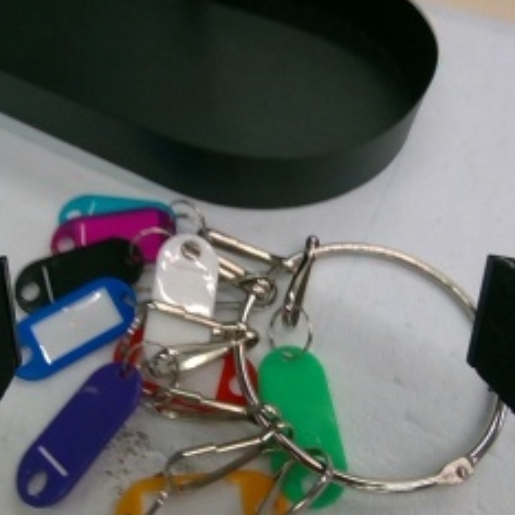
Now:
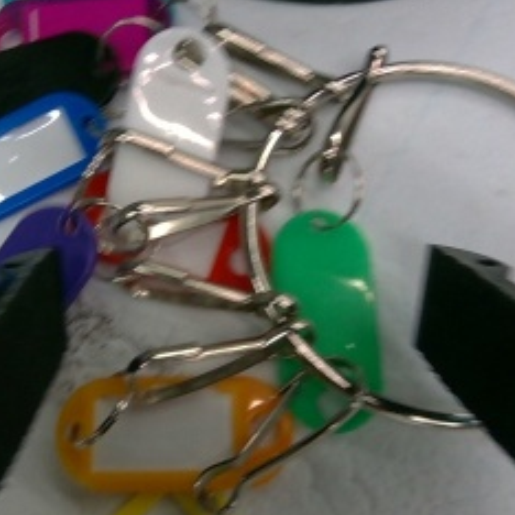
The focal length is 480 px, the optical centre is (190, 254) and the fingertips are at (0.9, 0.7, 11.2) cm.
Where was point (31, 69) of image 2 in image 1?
[82, 263]
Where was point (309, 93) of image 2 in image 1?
[270, 268]
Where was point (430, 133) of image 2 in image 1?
[354, 289]
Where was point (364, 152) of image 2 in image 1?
[312, 305]
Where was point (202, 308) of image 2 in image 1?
[213, 422]
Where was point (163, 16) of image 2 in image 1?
[170, 226]
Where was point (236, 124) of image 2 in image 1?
[225, 291]
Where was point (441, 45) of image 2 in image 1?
[353, 231]
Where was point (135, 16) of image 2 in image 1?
[151, 227]
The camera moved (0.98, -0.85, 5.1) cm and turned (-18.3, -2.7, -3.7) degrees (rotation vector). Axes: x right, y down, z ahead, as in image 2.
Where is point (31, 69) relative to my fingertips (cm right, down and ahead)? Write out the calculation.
In image 1: (82, 263)
Lens distortion: small
With the camera's turn undone = (82, 263) rotated by (18.3, 2.7, 3.7) degrees = (106, 99)
Parallax in x = 106 - 31 = 75 px
Pixels from centre = 106 - 190 = -84 px
Depth = (focal length × move right - pixels from centre × move ahead) / parallax = (480 × 0.98 - (-84) × 5.1) / 75 = (470.4 - (-428.4)) / 75 = 898.8 / 75 = 12.0 cm
Right of the camera = (x - centre x) × depth / focal length = (31 - 190) × 12.0 / 480 = -4.0 cm
Down from the camera = (y - centre y) × depth / focal length = (69 - 254) × 12.0 / 480 = -4.6 cm
Offset = (right, down, depth) - fingertips = (-4.0, -4.6, 12.0) - (0.9, 0.7, 11.2) = (-4.9, -5.3, 0.8) cm
Would closing now pinch that exact spot? no
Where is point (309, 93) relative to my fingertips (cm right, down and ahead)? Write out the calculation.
In image 1: (270, 268)
Lens distortion: small
With the camera's turn undone = (270, 268) rotated by (18.3, 2.7, 3.7) degrees = (301, 116)
Parallax in y = 116 - 93 = 23 px
Pixels from centre = 116 - 254 = -138 px
Depth = (focal length × move down - pixels from centre × move ahead) / parallax = (480 × (-0.85) - (-138) × 5.1) / 23 = (-408 - (-703.8)) / 23 = 295.8 / 23 = 12.9 cm
Right of the camera = (x - centre x) × depth / focal length = (309 - 190) × 12.9 / 480 = 3.2 cm
Down from the camera = (y - centre y) × depth / focal length = (93 - 254) × 12.9 / 480 = -4.3 cm
Offset = (right, down, depth) - fingertips = (3.2, -4.3, 12.9) - (0.9, 0.7, 11.2) = (2.3, -5.0, 1.7) cm
Would closing now pinch that exact spot? no
